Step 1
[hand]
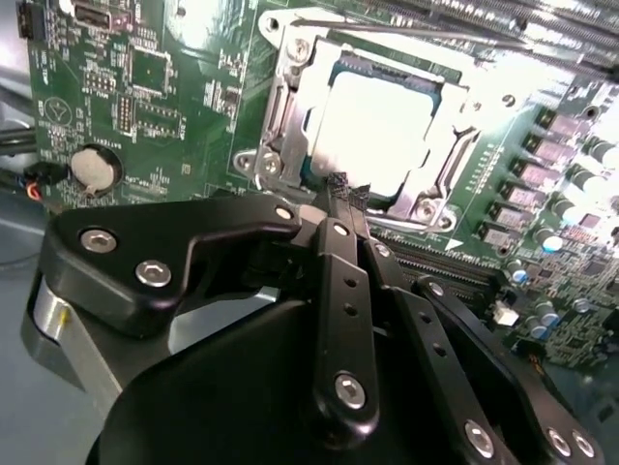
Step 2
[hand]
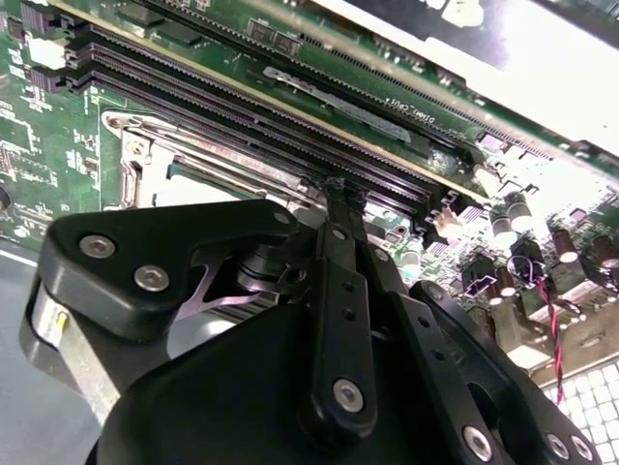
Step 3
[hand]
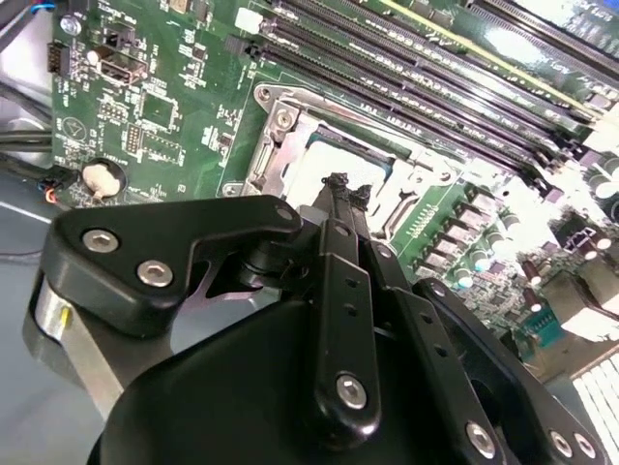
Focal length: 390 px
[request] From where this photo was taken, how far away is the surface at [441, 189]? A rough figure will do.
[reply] 191 millimetres.
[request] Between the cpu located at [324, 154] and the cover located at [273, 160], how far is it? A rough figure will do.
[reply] 25 millimetres.
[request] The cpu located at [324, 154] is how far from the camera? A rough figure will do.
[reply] 179 millimetres.
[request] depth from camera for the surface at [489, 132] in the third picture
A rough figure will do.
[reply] 168 millimetres.
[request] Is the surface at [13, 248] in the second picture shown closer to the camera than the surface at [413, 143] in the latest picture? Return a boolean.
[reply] False
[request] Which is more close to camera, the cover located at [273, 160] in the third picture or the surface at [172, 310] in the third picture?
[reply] The surface at [172, 310] in the third picture.
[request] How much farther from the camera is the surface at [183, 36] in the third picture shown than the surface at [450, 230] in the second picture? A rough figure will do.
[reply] 23 millimetres.
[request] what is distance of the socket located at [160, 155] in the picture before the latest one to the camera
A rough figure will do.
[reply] 153 millimetres.
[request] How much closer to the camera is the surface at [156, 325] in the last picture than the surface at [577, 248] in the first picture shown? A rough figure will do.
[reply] 103 millimetres.
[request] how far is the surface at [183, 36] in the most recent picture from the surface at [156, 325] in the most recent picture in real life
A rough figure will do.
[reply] 138 millimetres.
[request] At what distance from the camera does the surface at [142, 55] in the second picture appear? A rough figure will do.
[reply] 132 millimetres.
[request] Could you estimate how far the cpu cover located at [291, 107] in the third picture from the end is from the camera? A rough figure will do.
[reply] 150 millimetres.
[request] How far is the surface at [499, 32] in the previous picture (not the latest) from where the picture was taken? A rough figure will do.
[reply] 48 millimetres.
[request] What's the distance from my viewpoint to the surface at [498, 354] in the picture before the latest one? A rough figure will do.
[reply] 100 millimetres.
